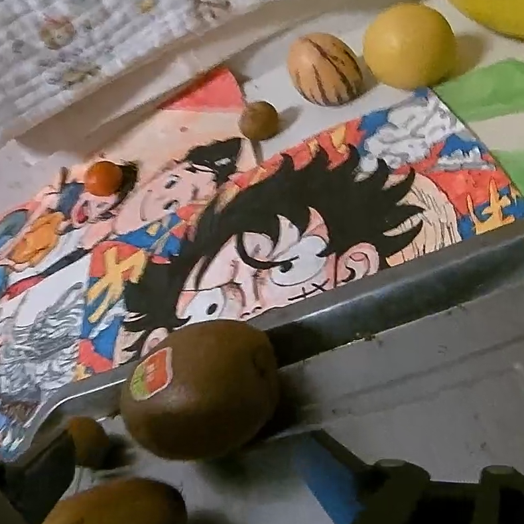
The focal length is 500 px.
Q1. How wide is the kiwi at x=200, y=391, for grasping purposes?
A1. 6.2 cm

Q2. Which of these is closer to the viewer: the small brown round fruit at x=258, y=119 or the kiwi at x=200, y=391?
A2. The kiwi

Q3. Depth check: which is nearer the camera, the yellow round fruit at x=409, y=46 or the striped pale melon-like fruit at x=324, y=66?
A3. The yellow round fruit

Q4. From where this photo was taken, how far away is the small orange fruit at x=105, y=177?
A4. 41.7 cm

